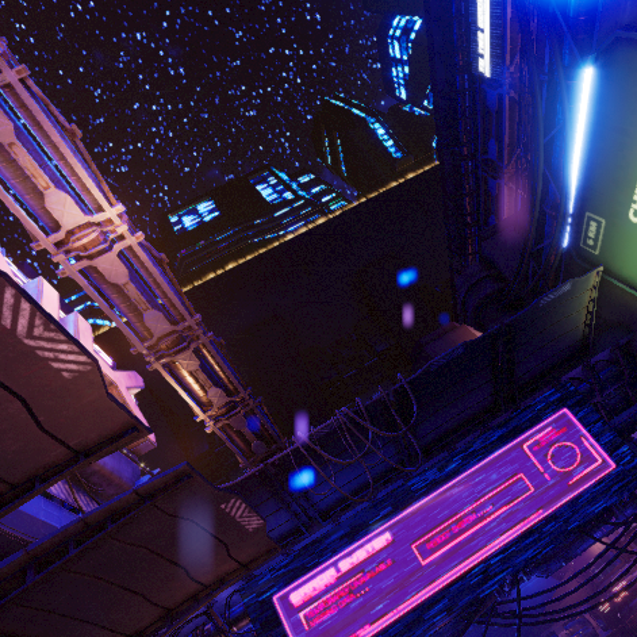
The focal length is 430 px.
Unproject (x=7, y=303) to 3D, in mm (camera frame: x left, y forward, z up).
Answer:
(2983, 4587, 99)

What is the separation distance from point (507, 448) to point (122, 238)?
15506mm

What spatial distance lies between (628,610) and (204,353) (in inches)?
1411

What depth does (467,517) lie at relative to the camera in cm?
1378

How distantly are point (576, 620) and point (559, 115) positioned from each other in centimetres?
3427

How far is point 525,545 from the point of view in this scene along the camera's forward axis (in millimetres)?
13006

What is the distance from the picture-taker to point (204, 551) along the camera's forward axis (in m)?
8.24

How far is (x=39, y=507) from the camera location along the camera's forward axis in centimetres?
1006

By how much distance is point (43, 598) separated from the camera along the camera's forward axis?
708cm

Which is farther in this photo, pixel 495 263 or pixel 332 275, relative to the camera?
pixel 332 275

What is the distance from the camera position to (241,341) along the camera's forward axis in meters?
77.9

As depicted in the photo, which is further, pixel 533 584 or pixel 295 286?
pixel 295 286

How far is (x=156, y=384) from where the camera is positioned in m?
77.1

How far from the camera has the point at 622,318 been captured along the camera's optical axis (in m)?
16.6

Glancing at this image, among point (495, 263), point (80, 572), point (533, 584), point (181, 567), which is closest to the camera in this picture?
point (80, 572)

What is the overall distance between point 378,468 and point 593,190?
12.4m

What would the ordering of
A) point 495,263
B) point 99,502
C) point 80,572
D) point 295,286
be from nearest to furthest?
point 80,572, point 99,502, point 495,263, point 295,286

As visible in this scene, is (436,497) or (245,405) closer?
(436,497)

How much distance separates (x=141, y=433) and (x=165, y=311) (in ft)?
44.7

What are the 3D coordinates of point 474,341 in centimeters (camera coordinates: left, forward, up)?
(-494, 1318, -78)

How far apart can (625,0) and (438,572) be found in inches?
682

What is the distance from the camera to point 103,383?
5.45 meters

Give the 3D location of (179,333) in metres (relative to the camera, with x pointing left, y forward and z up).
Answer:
(5.58, 18.46, -0.75)
